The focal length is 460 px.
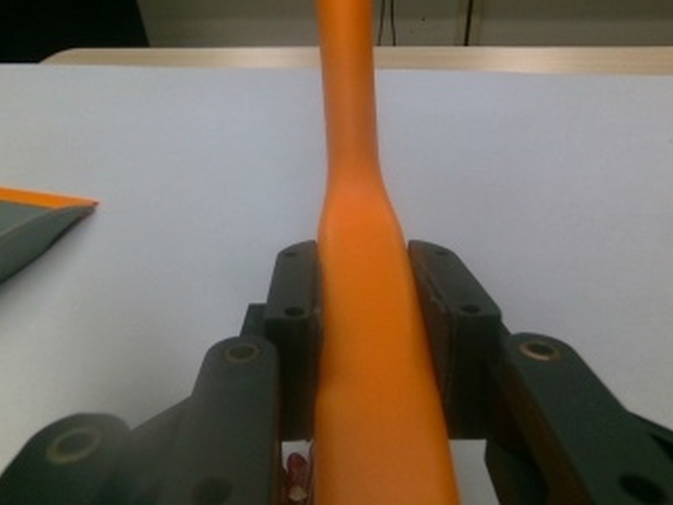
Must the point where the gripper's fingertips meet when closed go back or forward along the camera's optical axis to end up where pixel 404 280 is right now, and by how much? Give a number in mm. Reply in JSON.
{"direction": "back", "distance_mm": 24}

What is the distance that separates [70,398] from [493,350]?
15.7cm

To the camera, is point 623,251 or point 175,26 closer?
point 623,251

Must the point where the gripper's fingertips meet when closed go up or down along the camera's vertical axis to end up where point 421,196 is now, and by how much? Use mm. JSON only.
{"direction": "up", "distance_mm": 34}

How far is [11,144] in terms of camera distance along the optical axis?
0.313 meters

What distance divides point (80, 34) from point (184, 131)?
35.22 inches

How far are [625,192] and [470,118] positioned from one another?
0.099m

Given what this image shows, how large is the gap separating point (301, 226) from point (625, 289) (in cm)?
13.9

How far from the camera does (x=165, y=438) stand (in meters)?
0.062

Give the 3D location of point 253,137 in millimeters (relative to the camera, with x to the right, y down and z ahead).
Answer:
(-53, -73, 288)

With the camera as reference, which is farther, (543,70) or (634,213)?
(543,70)

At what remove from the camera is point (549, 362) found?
0.066 meters

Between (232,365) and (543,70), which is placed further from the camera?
(543,70)

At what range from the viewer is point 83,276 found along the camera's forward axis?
0.210 meters

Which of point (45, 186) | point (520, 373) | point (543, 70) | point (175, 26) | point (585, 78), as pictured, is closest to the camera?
point (520, 373)

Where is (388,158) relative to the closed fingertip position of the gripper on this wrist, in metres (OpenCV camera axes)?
(0.024, -0.059, 0.146)

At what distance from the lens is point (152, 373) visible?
0.553 ft

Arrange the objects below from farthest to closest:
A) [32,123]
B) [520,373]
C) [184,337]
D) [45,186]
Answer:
[32,123], [45,186], [184,337], [520,373]

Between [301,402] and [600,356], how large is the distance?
0.129 metres

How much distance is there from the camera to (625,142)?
25.2cm

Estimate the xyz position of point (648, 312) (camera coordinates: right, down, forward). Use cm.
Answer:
(11.5, 2.2, 17.2)

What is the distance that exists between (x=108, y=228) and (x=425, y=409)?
214 millimetres

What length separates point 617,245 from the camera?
197 mm

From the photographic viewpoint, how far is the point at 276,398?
0.198 ft

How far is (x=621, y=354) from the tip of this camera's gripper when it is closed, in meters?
0.108

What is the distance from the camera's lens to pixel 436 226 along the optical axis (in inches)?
8.47

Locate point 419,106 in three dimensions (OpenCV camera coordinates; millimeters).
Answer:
(54, -95, 300)
